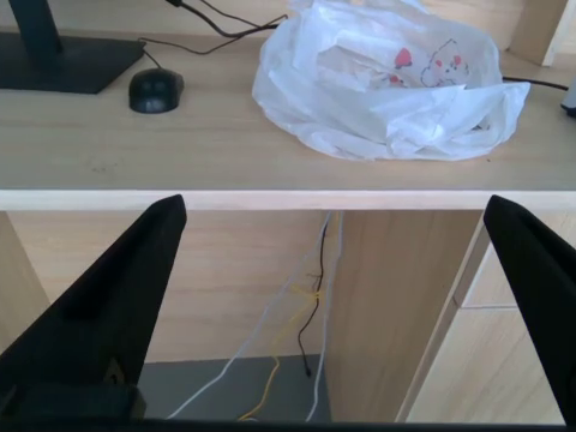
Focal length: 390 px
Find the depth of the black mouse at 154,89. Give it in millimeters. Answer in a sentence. The black mouse at 154,89 lies at roughly 411mm from the camera.
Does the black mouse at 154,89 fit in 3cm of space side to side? No
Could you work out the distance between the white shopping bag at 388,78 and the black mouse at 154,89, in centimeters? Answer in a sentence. Measured in 3D, the distance from the white shopping bag at 388,78 to the black mouse at 154,89 is 29.9cm.
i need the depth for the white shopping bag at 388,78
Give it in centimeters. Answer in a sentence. Along the camera's viewing axis, the white shopping bag at 388,78 is 52.6cm out.
